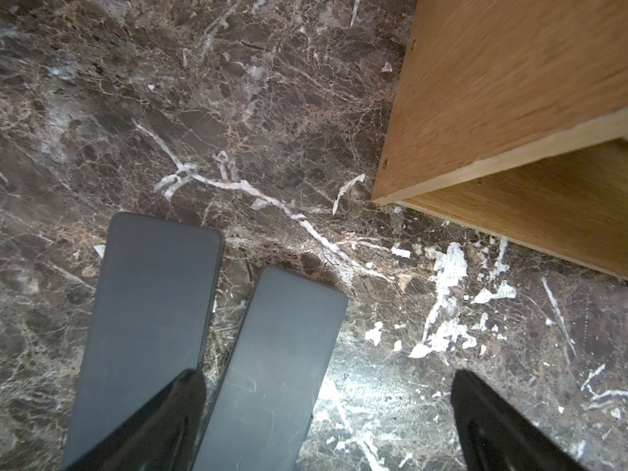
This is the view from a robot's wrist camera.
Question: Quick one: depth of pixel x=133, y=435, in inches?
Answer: Approx. 2.7 inches

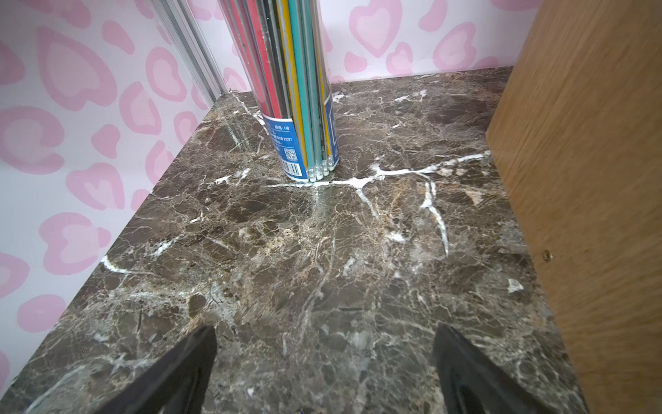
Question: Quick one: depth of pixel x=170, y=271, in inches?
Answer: Approx. 8.4 inches

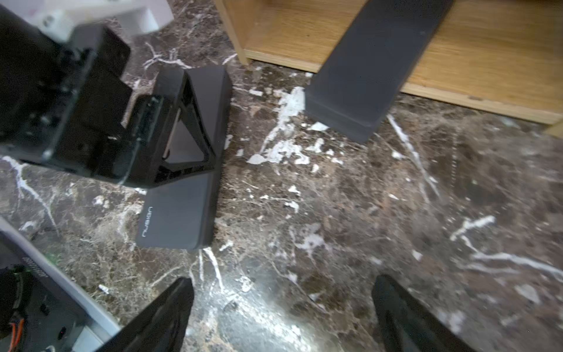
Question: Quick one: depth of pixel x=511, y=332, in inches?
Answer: Approx. 5.5 inches

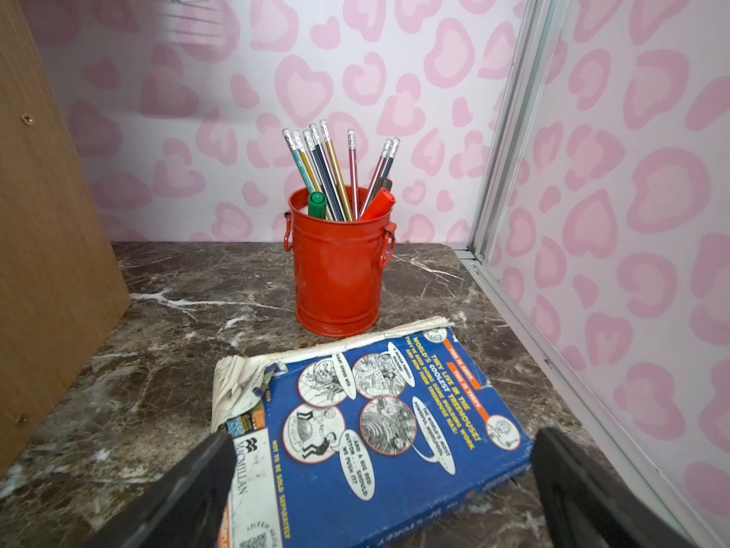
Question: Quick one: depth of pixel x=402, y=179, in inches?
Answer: Approx. 19.0 inches

